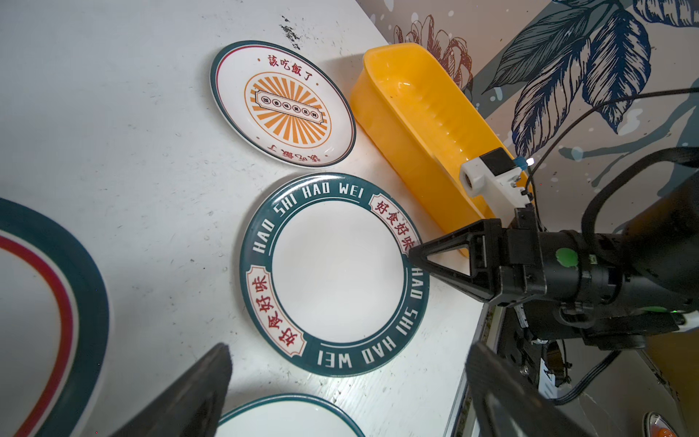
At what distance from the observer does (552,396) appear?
35.1 centimetres

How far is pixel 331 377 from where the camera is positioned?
0.699 ft

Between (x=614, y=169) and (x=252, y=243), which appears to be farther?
(x=614, y=169)

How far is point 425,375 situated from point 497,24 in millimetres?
602

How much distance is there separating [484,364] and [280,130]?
28.3 cm

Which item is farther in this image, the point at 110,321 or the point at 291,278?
the point at 291,278

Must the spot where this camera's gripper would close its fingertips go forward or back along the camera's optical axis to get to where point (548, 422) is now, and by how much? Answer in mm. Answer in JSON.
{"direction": "back", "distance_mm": 34}

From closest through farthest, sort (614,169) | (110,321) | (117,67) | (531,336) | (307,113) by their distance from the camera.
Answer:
(110,321) < (117,67) < (307,113) < (531,336) < (614,169)

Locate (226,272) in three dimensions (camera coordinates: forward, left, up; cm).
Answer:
(20.3, 10.0, -4.6)

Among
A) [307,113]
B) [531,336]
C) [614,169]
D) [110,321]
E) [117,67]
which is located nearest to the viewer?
[110,321]

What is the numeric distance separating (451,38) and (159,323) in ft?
2.231

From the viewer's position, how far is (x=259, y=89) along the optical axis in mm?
304

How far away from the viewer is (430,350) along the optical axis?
0.279 metres

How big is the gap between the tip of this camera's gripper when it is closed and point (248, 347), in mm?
131

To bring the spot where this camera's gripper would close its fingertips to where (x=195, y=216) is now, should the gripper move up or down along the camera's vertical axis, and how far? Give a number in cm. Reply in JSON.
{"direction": "up", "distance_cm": 4.8}

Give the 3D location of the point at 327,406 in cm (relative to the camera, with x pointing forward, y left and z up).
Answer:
(18.9, 1.6, -13.9)

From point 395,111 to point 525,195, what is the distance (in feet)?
0.560

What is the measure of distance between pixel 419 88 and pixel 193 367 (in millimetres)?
538

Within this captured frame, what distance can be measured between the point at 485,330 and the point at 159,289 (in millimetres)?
378

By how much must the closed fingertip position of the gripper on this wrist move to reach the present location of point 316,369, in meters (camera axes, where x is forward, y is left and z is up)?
(0.107, 0.025, -0.069)

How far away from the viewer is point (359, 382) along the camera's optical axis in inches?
8.78

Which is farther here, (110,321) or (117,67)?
(117,67)

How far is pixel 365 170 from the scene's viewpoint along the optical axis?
34.4 centimetres

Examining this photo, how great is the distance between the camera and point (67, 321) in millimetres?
143

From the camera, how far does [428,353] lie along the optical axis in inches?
10.81

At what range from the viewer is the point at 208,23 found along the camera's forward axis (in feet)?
1.009

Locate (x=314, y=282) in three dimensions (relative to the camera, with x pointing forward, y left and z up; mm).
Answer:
(238, 32, -63)
